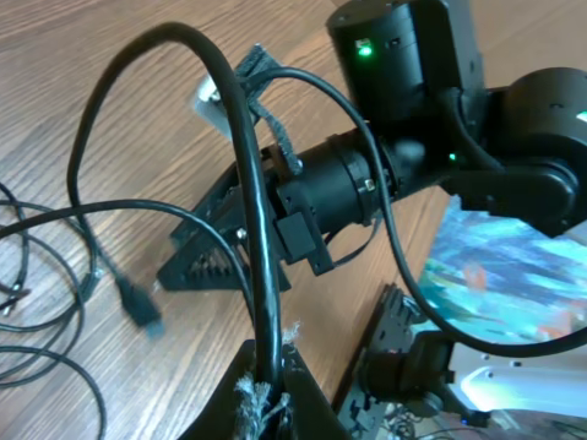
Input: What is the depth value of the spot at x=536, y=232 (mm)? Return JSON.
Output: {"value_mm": 982}
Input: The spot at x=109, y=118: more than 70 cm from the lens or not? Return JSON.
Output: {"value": false}
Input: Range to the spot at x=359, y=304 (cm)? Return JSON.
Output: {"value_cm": 61.4}
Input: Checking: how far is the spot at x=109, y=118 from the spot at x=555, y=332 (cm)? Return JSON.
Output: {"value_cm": 117.8}
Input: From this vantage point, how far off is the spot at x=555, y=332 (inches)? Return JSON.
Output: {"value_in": 42.5}
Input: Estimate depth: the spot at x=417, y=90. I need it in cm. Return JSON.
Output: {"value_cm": 22.1}
